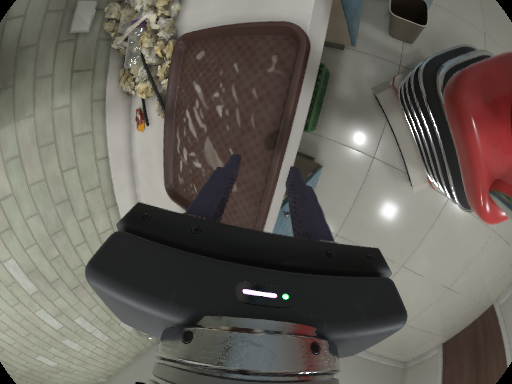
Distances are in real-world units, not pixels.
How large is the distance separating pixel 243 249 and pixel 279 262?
1.5 cm

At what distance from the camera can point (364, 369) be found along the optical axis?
1.18 m

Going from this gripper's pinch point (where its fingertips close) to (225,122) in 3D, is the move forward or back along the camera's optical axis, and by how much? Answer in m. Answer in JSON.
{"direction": "forward", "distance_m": 0.104}

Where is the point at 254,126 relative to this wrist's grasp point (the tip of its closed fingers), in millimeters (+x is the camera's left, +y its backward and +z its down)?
(11, -77, -80)

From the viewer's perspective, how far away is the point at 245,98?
0.27 metres

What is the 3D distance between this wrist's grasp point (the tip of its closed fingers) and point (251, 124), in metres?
0.12

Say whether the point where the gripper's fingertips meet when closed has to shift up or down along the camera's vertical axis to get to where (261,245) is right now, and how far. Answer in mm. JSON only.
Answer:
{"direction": "down", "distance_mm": 46}

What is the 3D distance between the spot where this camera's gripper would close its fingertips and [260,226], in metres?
0.14

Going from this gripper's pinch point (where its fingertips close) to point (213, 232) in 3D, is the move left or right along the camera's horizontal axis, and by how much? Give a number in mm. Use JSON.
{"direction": "left", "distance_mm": 26}

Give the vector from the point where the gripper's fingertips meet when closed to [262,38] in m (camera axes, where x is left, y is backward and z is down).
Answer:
(-0.001, -0.013, -0.215)

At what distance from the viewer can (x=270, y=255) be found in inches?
2.70

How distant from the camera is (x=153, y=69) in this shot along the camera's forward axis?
355mm

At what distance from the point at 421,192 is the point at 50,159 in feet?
5.71

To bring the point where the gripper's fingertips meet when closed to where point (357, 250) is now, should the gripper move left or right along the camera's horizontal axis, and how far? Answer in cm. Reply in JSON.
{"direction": "right", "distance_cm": 4.1}

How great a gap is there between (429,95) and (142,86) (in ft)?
2.54

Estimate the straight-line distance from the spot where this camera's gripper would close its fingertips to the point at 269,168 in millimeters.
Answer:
91

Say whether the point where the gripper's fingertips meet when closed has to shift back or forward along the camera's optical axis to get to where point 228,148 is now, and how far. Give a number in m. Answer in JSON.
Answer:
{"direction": "forward", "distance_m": 0.120}

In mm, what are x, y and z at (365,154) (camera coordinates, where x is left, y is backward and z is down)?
(-653, -958, -224)

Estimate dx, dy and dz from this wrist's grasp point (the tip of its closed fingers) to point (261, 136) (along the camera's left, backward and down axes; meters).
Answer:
(0.000, -0.077, -0.063)

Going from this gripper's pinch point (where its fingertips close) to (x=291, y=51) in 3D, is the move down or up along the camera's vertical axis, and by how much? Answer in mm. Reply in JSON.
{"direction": "up", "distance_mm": 176}
